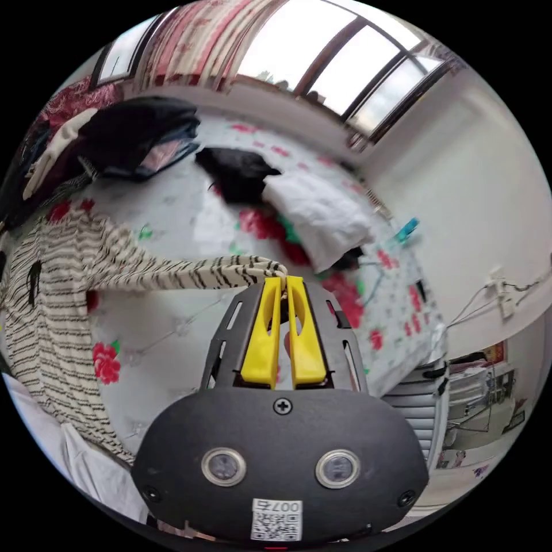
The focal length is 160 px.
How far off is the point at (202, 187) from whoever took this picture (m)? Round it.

0.40m.

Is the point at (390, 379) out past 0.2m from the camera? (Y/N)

Y.

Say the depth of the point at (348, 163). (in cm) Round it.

119cm.

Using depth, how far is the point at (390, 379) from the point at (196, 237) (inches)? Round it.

28in.

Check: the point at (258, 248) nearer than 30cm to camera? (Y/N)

N.

